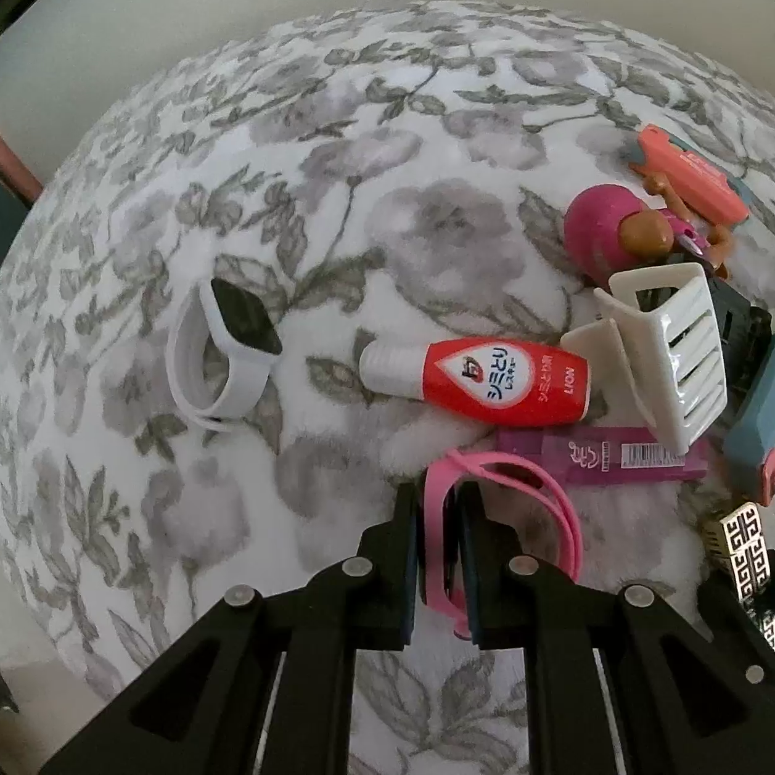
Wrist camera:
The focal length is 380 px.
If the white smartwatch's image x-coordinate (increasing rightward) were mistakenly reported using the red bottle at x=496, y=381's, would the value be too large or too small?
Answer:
Too large
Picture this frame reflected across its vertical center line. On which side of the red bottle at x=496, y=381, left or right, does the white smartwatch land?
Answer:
Right
